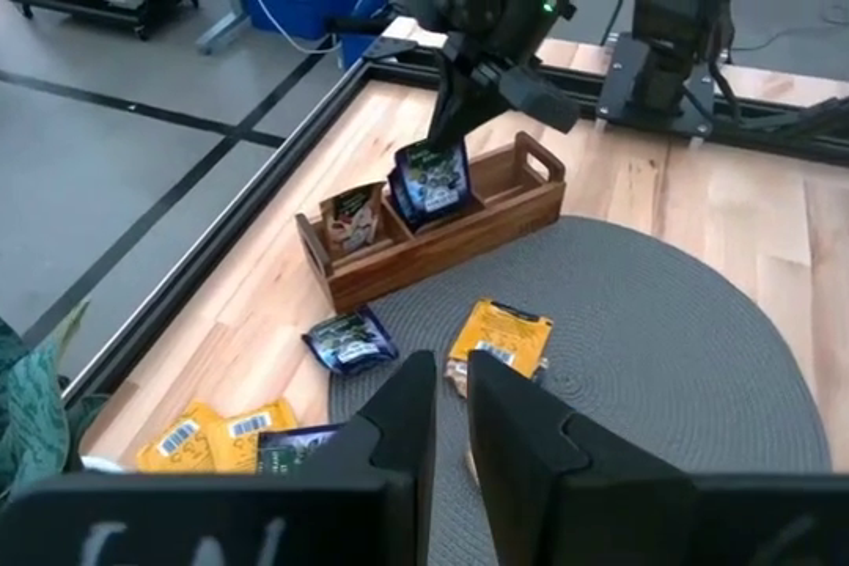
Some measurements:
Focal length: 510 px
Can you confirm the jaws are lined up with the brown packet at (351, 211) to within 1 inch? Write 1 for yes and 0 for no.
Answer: 0
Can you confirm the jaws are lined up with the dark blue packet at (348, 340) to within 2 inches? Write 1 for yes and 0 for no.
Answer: 0
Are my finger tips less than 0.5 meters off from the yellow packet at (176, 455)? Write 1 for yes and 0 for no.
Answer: 1
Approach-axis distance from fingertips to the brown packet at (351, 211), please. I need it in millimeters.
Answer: 351
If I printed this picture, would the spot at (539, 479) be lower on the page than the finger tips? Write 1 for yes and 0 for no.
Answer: 1
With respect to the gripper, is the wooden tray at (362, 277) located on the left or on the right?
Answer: left
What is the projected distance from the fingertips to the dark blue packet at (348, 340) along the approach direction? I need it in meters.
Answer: 0.280
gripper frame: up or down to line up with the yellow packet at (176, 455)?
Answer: down
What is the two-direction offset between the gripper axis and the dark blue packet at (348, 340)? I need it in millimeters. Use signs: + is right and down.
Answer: [-59, 127]
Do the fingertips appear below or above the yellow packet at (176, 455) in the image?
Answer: above
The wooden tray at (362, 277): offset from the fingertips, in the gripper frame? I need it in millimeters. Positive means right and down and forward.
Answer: [-49, 84, 313]
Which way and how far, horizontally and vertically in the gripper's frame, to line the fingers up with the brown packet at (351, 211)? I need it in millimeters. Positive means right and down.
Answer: [-60, 35]
